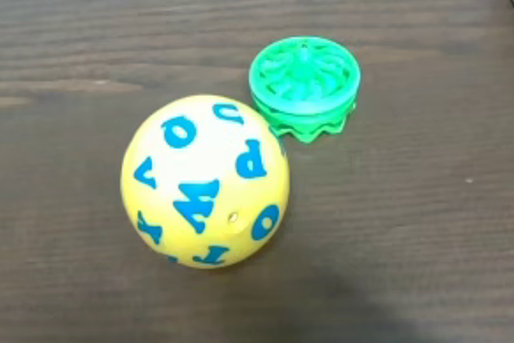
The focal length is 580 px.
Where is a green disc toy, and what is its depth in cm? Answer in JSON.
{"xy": [302, 69], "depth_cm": 27.2}
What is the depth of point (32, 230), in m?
0.257
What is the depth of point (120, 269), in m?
0.240
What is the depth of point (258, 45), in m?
0.320
